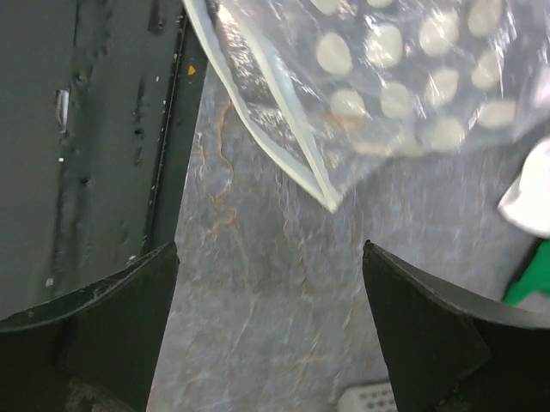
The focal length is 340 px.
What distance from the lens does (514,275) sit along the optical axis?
33.6cm

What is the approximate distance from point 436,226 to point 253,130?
0.611ft

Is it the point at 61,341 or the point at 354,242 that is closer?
the point at 61,341

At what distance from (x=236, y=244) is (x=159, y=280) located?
0.473 feet

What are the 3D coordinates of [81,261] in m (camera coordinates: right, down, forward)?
(-0.143, 0.040, 0.247)

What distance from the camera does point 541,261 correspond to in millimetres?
312

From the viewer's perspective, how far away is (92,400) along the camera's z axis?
0.262ft

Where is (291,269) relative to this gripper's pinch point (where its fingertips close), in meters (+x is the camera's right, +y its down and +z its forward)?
(0.017, 0.033, 0.136)

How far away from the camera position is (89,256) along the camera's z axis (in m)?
0.247

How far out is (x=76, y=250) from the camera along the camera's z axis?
0.244 metres

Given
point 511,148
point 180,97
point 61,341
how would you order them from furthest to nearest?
point 511,148
point 180,97
point 61,341

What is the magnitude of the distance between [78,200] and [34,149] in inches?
1.65

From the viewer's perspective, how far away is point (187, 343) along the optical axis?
0.942ft

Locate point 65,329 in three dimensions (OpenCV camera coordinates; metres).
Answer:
(-0.043, 0.026, 0.069)

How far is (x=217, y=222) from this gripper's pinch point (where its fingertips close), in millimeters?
120

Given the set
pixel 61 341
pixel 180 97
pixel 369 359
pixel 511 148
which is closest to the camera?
pixel 61 341

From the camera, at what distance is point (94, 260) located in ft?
0.817

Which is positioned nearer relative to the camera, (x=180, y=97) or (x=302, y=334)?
(x=180, y=97)

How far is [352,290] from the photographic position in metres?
0.303

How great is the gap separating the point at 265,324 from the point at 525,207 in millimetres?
258

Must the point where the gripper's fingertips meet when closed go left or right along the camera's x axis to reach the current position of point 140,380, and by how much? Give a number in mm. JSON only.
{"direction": "left", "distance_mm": 41}

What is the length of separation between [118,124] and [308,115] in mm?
134

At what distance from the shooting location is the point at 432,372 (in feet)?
0.280

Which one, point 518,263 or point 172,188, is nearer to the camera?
point 172,188

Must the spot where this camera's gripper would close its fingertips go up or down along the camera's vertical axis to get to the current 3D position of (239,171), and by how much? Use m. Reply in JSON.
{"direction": "up", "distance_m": 0.047}

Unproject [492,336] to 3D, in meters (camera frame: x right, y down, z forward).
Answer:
(0.041, 0.024, 0.062)

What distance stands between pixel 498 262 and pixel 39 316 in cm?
37.4
